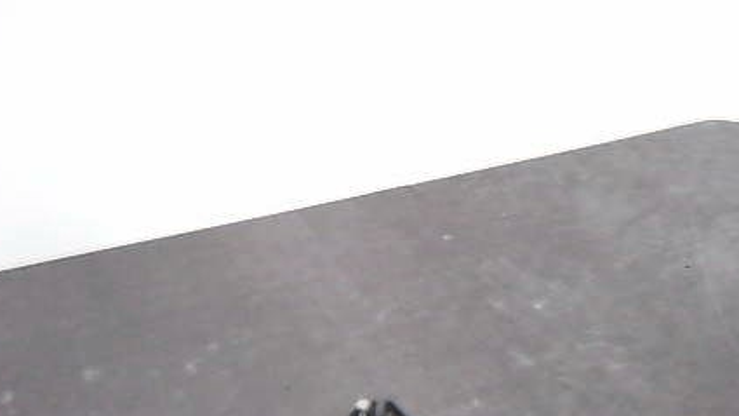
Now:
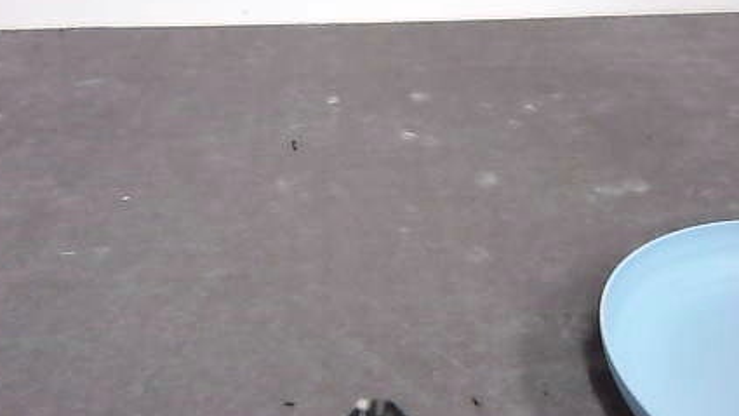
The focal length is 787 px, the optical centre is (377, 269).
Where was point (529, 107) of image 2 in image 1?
[192, 368]
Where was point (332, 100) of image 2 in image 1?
[7, 397]
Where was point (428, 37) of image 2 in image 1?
[94, 279]
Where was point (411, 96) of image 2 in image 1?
[85, 375]
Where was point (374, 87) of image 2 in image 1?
[48, 370]
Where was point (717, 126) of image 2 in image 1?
[341, 363]
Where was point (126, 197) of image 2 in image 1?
out of view
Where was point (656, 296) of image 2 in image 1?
out of view
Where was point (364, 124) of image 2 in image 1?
out of view
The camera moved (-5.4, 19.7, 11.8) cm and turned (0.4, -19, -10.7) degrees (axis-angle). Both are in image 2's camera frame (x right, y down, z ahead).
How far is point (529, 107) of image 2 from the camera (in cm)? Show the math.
In image 1: (192, 368)
Lens distortion: small
Corrected for the turn = (192, 368) rotated by (-0.4, 19, 10.7) degrees = (440, 360)
Shift in y = 360 - 107 = 253 px
Pixels from centre = 360 - 269 = 91 px
Depth = (focal length * move down - pixels from centre * move ahead) / shift = (787 * 19.7 - 91 * 11.8) / 253 = (15503.9 - 1073.8) / 253 = 14430.1 / 253 = 57.0 cm
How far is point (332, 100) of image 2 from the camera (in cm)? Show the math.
In image 1: (7, 397)
Lens distortion: small
Corrected for the turn = (7, 397) rotated by (-0.4, 19, 10.7) degrees = (275, 349)
Shift in y = 349 - 100 = 249 px
Pixels from centre = 349 - 269 = 80 px
Depth = (focal length * move down - pixels from centre * move ahead) / shift = (787 * 19.7 - 80 * 11.8) / 249 = (15503.9 - 944) / 249 = 14559.9 / 249 = 58.5 cm
